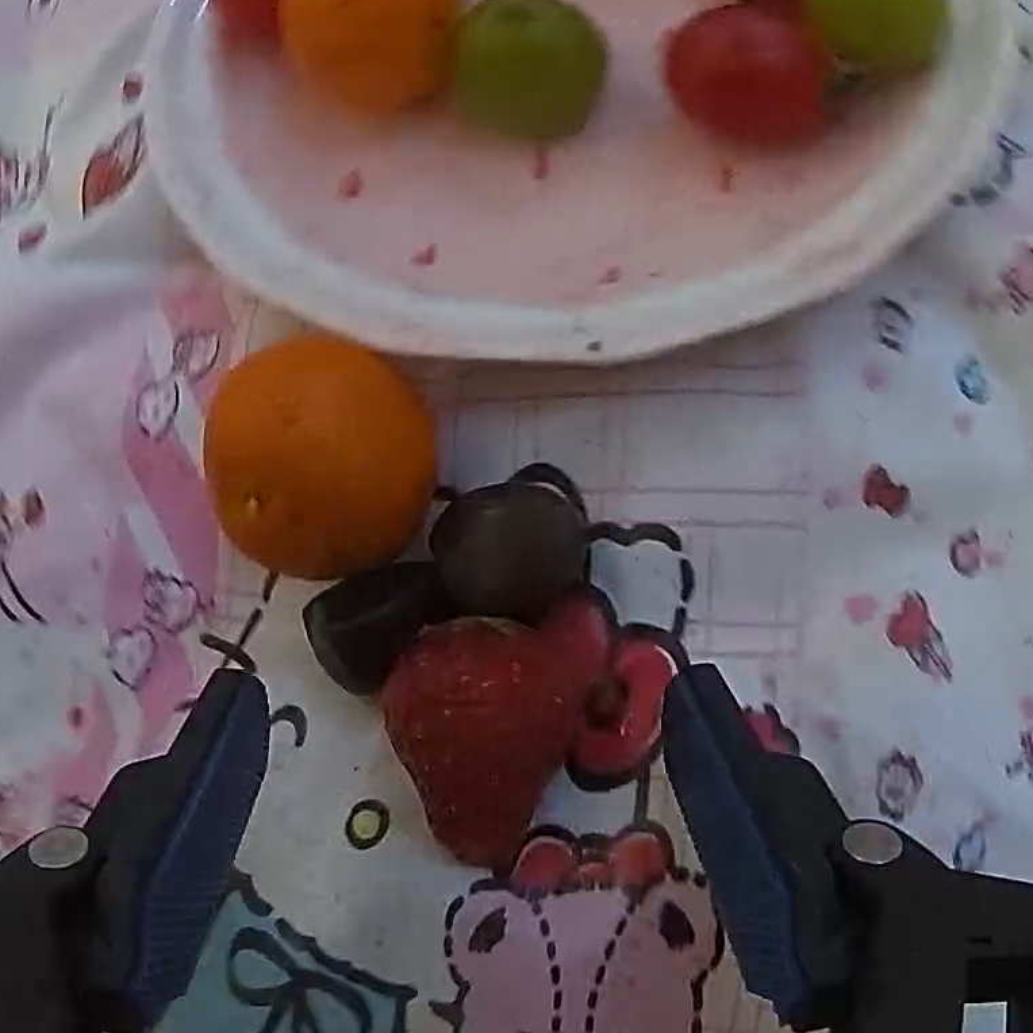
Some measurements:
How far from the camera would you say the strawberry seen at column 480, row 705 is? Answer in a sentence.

In this image, the depth of the strawberry seen at column 480, row 705 is roughly 122 millimeters.

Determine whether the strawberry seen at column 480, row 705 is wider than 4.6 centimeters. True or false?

False

